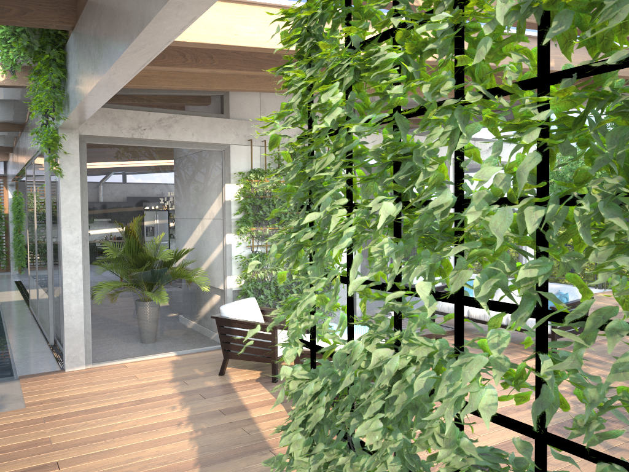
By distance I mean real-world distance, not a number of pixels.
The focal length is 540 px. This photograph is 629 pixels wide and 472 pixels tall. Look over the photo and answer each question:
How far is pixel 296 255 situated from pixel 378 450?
61cm

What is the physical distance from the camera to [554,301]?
92 centimetres

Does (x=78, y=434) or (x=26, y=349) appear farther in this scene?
(x=26, y=349)

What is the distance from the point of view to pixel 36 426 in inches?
177

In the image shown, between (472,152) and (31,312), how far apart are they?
10602mm

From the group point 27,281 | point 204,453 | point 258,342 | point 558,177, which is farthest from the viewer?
point 558,177

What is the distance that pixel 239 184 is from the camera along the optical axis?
7001 millimetres

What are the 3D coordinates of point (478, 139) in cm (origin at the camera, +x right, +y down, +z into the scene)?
(286, -167, 948)

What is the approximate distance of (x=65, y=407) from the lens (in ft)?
16.2

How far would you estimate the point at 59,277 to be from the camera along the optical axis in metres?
7.06

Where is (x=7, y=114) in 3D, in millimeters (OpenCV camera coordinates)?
(-5340, -2118, 9462)

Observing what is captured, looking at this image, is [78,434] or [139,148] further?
[139,148]

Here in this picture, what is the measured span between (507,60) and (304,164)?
5664 millimetres

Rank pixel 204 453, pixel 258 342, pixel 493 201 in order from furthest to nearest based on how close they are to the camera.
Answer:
pixel 258 342 > pixel 204 453 > pixel 493 201

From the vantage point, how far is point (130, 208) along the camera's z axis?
6.47 m

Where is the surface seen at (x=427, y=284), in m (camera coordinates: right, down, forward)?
(0.22, 0.09, 1.05)

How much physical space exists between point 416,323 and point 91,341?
5.86m

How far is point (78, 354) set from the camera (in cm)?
616

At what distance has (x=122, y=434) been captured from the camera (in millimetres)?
4327

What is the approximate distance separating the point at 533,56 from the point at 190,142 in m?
6.05

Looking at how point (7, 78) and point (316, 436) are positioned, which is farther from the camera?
point (7, 78)

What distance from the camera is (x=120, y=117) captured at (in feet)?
20.7

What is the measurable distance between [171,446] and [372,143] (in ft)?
18.0
